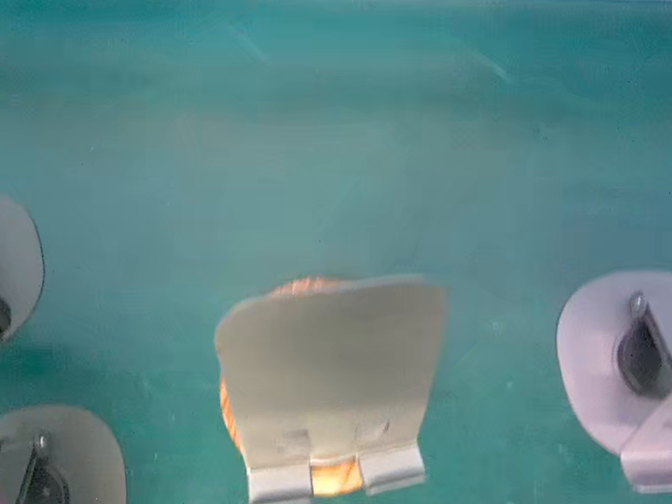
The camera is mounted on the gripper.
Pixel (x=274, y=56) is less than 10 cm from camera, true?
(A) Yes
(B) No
B
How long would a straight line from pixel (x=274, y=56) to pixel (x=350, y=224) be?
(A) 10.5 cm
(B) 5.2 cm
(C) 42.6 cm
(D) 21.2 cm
A
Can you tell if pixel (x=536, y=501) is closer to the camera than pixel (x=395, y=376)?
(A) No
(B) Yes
A
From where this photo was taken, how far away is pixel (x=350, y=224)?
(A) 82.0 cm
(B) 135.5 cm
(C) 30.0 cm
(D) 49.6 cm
C
